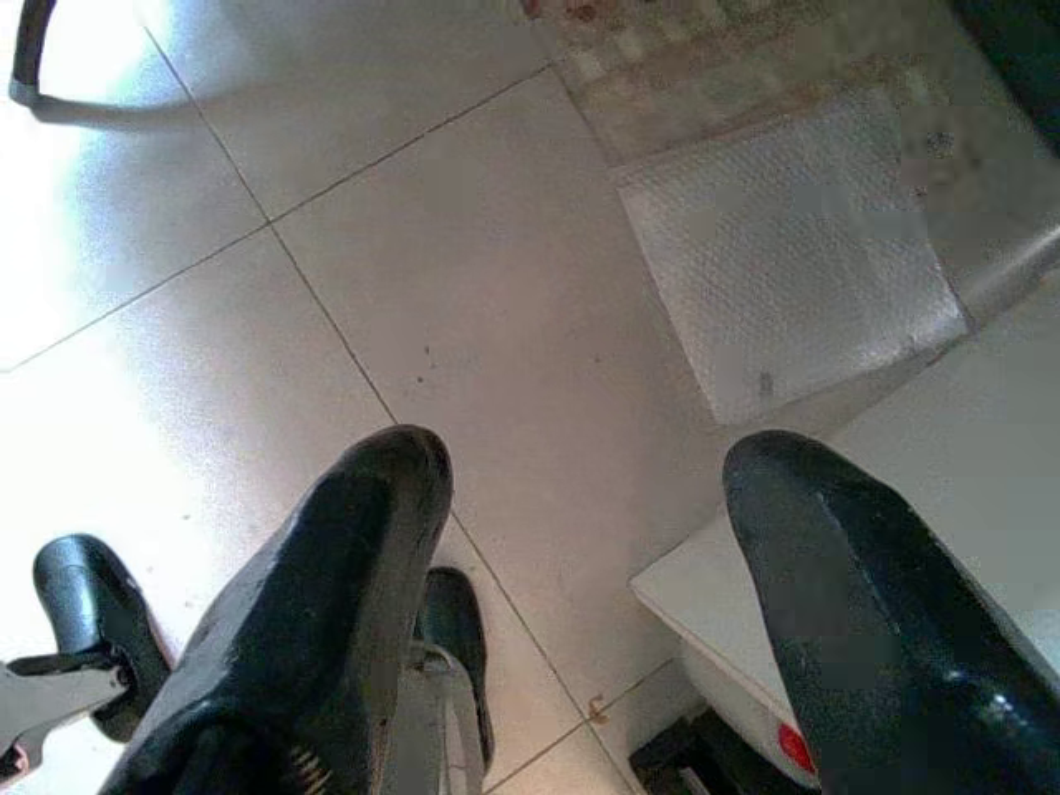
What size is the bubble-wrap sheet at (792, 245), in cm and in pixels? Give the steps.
Real span ≈ 26.9 cm
Endpoints: (751, 138), (844, 378)
Apparent span = √((844 - 751)² + (378 - 138)²) = 257 px
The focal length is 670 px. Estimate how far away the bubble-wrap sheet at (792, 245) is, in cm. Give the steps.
Depth = focal length × real span / apparent span = 670 × 26.9 / 257 = 70.1 cm
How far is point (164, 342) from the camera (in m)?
0.614
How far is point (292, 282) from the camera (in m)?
0.629
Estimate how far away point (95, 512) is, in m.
0.601
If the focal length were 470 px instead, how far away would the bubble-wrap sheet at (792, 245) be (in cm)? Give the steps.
Depth = focal length × real span / apparent span = 470 × 26.9 / 257 = 49.2 cm
